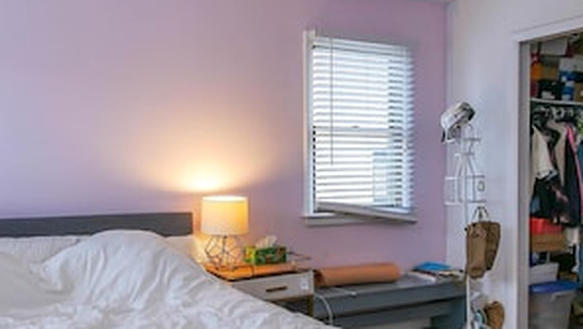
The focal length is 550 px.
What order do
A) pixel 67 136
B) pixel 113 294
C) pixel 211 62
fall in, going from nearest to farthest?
pixel 113 294 → pixel 67 136 → pixel 211 62

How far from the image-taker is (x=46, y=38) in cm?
278

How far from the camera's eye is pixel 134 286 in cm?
218

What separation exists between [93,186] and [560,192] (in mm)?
3188

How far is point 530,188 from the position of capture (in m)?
4.25

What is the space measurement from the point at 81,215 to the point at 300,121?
1650 mm

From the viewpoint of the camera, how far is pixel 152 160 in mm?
3144

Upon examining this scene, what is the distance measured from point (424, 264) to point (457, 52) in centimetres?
159

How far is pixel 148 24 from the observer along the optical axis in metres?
3.18

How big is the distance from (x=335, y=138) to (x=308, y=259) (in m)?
0.87

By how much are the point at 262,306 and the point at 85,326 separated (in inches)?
26.6

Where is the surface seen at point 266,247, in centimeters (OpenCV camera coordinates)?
(-17, 50, 333)

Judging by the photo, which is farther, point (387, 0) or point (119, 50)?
point (387, 0)

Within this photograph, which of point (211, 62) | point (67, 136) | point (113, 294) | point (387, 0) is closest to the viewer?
point (113, 294)

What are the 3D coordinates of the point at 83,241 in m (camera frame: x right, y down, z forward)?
(-0.99, 0.37, 2.46)

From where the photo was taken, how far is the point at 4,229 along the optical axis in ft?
8.23

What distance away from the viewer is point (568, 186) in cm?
434

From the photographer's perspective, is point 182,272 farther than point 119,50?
No

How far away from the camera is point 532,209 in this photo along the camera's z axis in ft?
14.2

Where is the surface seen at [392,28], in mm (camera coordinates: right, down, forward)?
(669, -968, 4328)

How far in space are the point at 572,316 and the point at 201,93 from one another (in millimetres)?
3403

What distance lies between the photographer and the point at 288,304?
131 inches
